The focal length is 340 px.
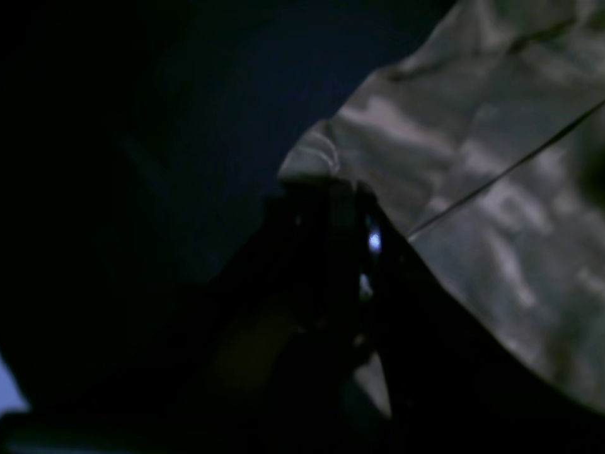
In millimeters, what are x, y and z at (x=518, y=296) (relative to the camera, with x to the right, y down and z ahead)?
(132, 43, 197)

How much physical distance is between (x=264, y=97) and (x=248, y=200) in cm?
7.8

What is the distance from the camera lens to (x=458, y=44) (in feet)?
0.709

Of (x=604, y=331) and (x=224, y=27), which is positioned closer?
(x=604, y=331)

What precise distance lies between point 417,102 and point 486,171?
0.209ft

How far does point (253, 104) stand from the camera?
0.861 ft

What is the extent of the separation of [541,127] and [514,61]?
0.046 meters

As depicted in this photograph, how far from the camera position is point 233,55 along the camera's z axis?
27.0 cm

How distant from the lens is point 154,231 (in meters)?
0.287

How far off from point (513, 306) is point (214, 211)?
8.53 inches

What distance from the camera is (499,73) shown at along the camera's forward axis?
207mm

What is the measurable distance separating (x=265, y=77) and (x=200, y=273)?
156mm

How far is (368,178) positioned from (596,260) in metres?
0.145

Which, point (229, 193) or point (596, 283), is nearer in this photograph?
point (596, 283)

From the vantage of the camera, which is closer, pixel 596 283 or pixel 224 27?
pixel 596 283

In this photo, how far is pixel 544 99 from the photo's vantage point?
0.644 feet

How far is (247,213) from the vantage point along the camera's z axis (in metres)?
0.259

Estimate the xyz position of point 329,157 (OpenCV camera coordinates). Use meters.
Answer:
(0.019, -0.049, 0.241)

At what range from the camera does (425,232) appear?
21.9 centimetres

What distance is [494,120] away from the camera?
0.206 metres

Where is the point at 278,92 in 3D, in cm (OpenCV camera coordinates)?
(-1.7, -9.9, 25.6)
